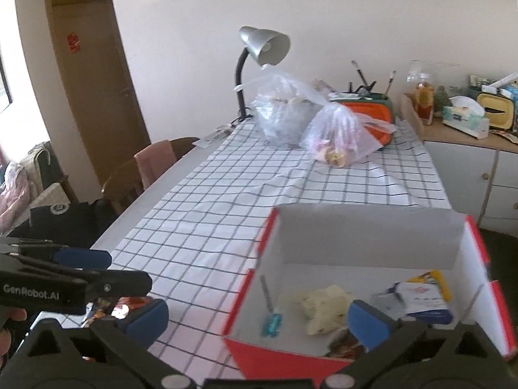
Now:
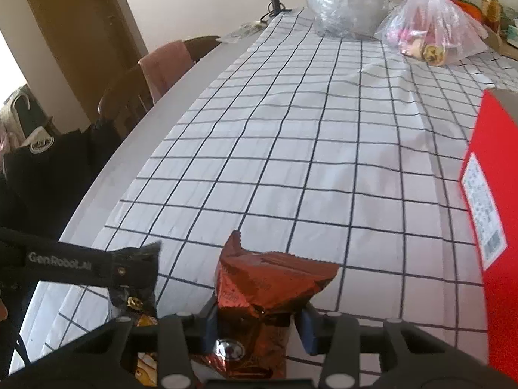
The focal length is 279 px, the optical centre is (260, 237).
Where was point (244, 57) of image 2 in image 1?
[203, 165]
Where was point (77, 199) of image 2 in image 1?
hidden
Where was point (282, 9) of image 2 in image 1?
[248, 115]
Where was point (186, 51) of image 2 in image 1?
[171, 149]
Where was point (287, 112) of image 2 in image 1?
[204, 217]
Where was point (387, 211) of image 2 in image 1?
[225, 279]
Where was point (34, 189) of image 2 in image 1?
[51, 240]
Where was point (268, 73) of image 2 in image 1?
[209, 183]
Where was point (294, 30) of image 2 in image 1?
[249, 137]
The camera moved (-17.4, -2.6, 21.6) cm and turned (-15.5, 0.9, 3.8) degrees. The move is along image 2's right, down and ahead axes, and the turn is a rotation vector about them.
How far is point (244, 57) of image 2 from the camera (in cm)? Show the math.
In image 1: (203, 165)
Lens distortion: too large to triangulate
Depth ~ 51.9 cm
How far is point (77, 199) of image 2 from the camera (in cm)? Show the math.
In image 1: hidden, so can't triangulate
Depth ~ 57.1 cm
